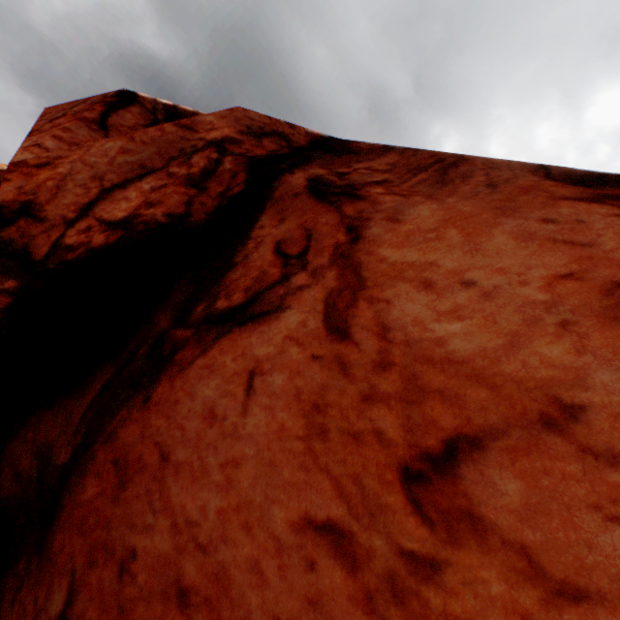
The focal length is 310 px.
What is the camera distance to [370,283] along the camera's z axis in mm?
3441

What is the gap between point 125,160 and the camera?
5.02 meters

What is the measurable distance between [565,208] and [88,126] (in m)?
7.58

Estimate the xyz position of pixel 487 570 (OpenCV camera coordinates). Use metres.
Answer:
(1.16, 1.69, 2.02)

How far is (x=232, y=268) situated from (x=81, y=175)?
9.62ft

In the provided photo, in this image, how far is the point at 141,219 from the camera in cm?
444

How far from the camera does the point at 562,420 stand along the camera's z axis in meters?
2.30

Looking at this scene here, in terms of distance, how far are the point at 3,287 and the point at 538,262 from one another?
6.93 meters

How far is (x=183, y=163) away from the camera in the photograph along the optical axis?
4.80 m

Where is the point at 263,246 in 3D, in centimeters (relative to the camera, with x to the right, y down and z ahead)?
(-68, -93, 455)

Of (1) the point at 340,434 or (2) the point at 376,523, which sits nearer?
(2) the point at 376,523

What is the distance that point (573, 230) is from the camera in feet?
10.4

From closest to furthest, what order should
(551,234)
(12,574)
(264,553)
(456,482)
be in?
1. (456,482)
2. (264,553)
3. (551,234)
4. (12,574)

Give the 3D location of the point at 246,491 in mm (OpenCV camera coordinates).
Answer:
(-595, 1703, 2906)

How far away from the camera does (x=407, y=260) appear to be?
3.45 m

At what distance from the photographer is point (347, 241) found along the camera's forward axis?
3.88 m

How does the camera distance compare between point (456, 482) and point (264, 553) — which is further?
point (264, 553)

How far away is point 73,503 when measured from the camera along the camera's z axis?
3799mm

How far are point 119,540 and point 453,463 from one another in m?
3.45

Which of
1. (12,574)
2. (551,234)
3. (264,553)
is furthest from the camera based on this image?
(12,574)

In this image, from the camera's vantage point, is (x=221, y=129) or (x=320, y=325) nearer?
(x=320, y=325)

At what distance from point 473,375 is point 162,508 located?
3.32 m

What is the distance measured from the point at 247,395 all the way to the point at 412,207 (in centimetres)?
300
